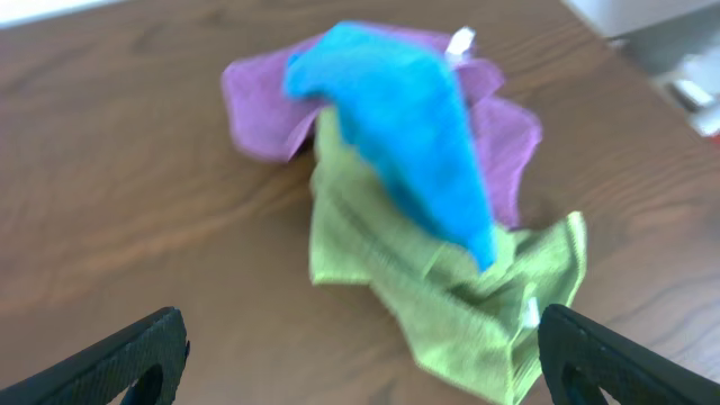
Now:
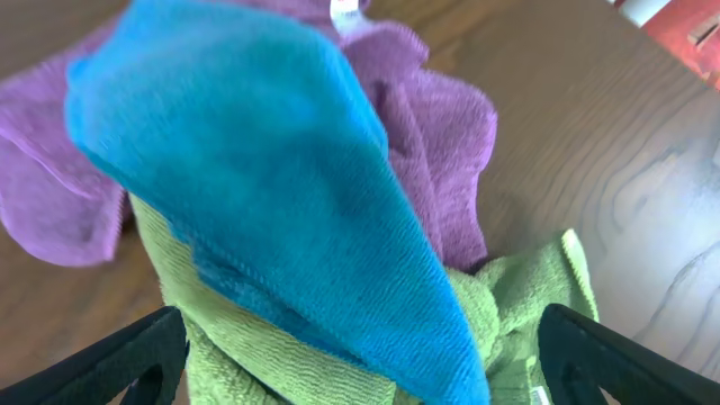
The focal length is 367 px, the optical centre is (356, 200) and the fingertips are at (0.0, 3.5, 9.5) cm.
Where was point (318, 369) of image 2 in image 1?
[400, 226]
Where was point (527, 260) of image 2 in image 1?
[544, 233]
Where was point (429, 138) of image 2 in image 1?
[494, 135]
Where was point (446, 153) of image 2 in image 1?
[502, 146]
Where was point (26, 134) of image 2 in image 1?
[256, 88]
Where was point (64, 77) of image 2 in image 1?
[281, 63]
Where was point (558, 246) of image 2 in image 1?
[564, 222]
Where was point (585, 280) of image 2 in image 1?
[580, 250]
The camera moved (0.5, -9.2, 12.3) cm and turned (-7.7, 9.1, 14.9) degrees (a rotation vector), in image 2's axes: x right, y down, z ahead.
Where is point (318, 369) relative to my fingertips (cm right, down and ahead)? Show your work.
Same point in image 1: (400, 226)
Lens distortion: small
Without the rotation = (400, 226) rotated by (7.7, -9.1, -14.9) degrees = (341, 172)
Shift in y = 172 - 369 = -197 px
Pixels from centre = 172 - 200 = -28 px
Depth = (focal length * move down - pixels from centre * move ahead) / shift = (367 * (-9.2) - (-28) * 12.3) / (-197) = (-3376.4 - (-344.4)) / (-197) = -3032 / (-197) = 15.4 cm
Right of the camera = (x - centre x) * depth / focal length = (318 - 356) * 15.4 / 367 = -1.6 cm
Down from the camera = (y - centre y) * depth / focal length = (369 - 200) * 15.4 / 367 = 7.1 cm
Offset = (right, down, depth) - fingertips = (-1.6, 7.1, 15.4) - (0.0, 3.5, 9.5) = (-1.6, 3.6, 5.9) cm
If I closed now, would that point be between the fingertips? no
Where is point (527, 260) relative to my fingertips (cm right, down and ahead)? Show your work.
Same point in image 1: (544, 233)
Lens distortion: small
Without the rotation = (544, 233) rotated by (7.7, -9.1, -14.9) degrees = (472, 144)
Shift in y = 144 - 260 = -116 px
Pixels from centre = 144 - 200 = -56 px
Depth = (focal length * move down - pixels from centre * move ahead) / shift = (367 * (-9.2) - (-56) * 12.3) / (-116) = (-3376.4 - (-688.8)) / (-116) = -2687.6 / (-116) = 23.2 cm
Right of the camera = (x - centre x) * depth / focal length = (527 - 356) * 23.2 / 367 = 10.8 cm
Down from the camera = (y - centre y) * depth / focal length = (260 - 200) * 23.2 / 367 = 3.8 cm
Offset = (right, down, depth) - fingertips = (10.8, 3.8, 23.2) - (0.0, 3.5, 9.5) = (10.8, 0.3, 13.7) cm
If I closed now, would that point be between the fingertips? no
